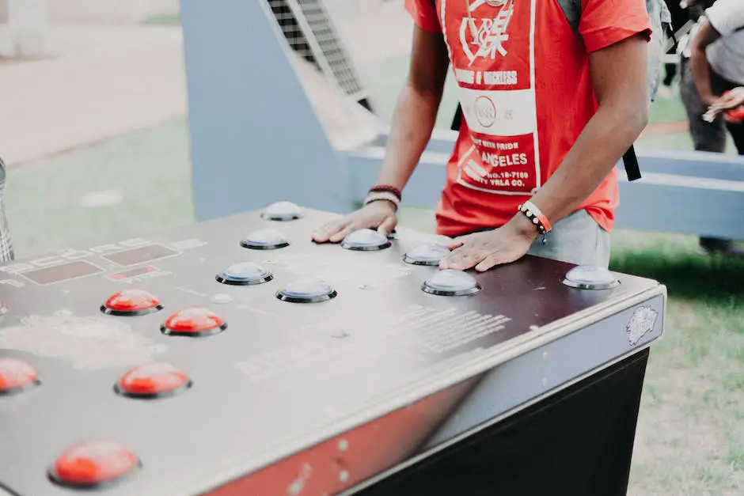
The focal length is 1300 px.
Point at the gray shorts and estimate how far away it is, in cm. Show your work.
Pixel: (575, 241)
Opposite edges: (532, 244), (609, 241)
Span in the image = sqrt((609 - 532)^2 + (244 - 241)^2) = 77 px
Physical span: about 13.1 cm
Distance from the camera = focal length * physical span / span in the image = 1300 * 13.1 / 77 = 221.2 cm
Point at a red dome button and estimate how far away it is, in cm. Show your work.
Pixel: (93, 463)
Opposite edges: (49, 471), (136, 456)
Span in the image = sqrt((136 - 49)^2 + (471 - 456)^2) = 88 px
Physical span: about 9.1 cm
Distance from the camera = focal length * physical span / span in the image = 1300 * 9.1 / 88 = 134.4 cm
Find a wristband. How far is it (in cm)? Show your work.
Pixel: (537, 218)
Opposite edges: (524, 202), (547, 241)
Span in the image = sqrt((547 - 524)^2 + (241 - 202)^2) = 45 px
Physical span: about 7.0 cm
Distance from the camera = focal length * physical span / span in the image = 1300 * 7.0 / 45 = 202.2 cm
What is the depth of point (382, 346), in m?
1.576
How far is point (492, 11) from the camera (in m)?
2.126
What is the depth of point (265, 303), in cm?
171.3
